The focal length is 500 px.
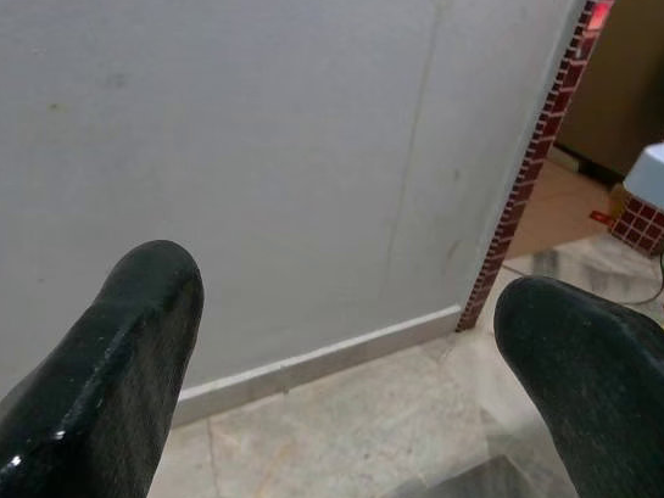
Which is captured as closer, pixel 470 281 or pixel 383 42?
pixel 383 42

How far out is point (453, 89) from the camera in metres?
0.875

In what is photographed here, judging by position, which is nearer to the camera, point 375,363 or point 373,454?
point 373,454

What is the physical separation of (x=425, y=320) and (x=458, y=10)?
708 millimetres

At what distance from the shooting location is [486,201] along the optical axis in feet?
3.588

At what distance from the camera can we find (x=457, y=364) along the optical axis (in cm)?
124.8

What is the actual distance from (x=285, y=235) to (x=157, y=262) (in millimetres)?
787

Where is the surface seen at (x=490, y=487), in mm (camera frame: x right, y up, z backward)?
(321, -485, -1002)

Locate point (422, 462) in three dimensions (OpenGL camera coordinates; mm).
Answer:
(186, -442, -1023)

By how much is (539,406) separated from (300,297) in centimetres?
89.8

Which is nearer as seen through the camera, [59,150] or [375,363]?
[59,150]

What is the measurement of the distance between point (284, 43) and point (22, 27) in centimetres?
31.6

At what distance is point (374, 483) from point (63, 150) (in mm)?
806

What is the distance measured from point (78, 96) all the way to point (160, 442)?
0.633 metres

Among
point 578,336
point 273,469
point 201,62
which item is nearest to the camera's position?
point 578,336

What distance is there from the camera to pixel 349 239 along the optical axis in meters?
0.954

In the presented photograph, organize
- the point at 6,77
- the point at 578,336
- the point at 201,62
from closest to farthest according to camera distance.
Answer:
the point at 578,336 < the point at 6,77 < the point at 201,62

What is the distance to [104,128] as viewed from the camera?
0.637 meters

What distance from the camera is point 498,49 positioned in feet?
2.868

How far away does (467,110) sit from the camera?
91.3cm

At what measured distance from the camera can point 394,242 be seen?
1024mm

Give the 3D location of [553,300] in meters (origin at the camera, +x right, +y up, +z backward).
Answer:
(0.039, -0.009, -0.089)

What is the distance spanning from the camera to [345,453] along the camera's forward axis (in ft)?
3.323
